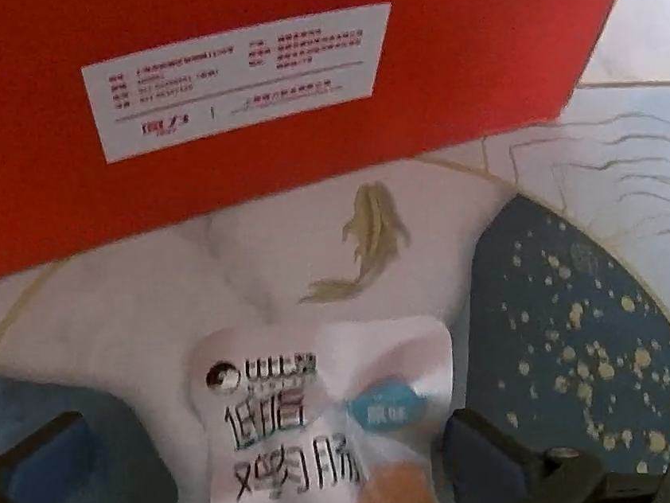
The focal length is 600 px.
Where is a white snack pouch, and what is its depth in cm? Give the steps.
Pixel: (321, 419)
Edge pixels: (209, 464), (428, 457)
Span in the image = sqrt((428 - 209)^2 + (464 - 457)^2) = 219 px
Real span ≈ 5.8 cm
Distance from the camera = focal length * real span / span in the image = 600 * 5.8 / 219 = 15.9 cm
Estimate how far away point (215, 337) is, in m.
0.174
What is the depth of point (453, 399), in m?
0.163
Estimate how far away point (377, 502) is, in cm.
14.6
